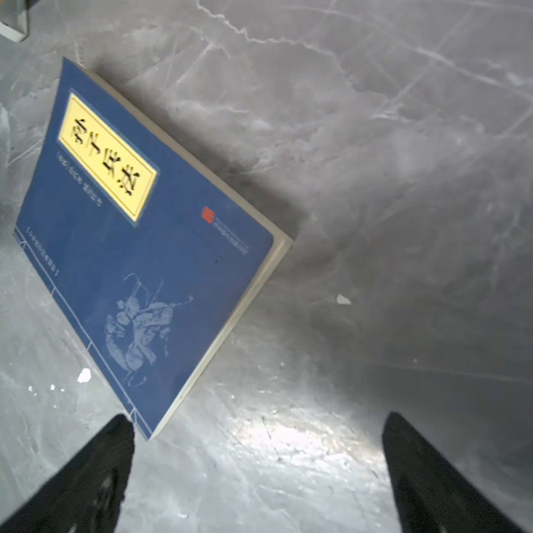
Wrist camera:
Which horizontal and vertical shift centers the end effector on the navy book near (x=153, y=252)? 5.3cm to the left; 1.5cm up
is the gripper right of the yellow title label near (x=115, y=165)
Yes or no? yes
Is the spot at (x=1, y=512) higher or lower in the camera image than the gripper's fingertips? lower
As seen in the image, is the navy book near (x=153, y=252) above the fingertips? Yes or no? yes
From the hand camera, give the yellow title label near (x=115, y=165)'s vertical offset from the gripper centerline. 5.3cm up
